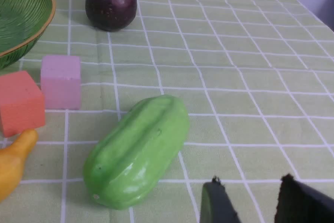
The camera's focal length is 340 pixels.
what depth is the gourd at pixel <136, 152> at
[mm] Its depth is about 224 millimeters.
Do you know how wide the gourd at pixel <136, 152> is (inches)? Probably around 1.9 inches.
